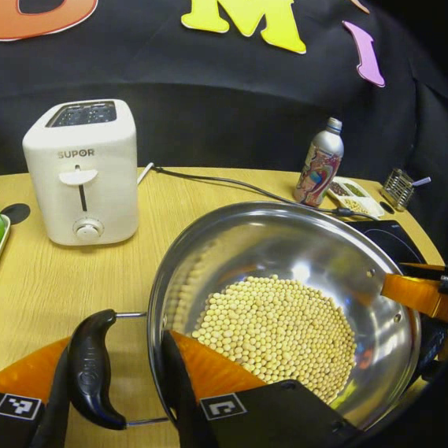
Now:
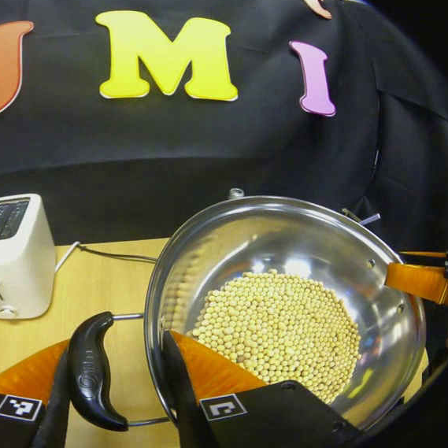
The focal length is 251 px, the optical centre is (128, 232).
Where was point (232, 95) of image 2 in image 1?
[301, 49]
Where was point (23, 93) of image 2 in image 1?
[98, 12]
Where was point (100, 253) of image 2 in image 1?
[178, 175]
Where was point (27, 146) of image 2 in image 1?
[97, 62]
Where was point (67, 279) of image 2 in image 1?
[145, 202]
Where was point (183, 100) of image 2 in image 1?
[258, 44]
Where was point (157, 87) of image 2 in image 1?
[236, 28]
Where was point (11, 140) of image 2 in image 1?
[79, 54]
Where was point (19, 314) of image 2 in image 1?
[101, 235]
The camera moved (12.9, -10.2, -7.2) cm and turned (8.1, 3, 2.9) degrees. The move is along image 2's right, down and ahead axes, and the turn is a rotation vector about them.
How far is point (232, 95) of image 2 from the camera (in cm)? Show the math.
In image 1: (301, 49)
Lens distortion: too large to triangulate
Depth ≈ 51.7 cm
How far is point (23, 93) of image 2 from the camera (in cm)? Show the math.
In image 1: (98, 12)
Lens distortion: too large to triangulate
Depth ≈ 44.3 cm
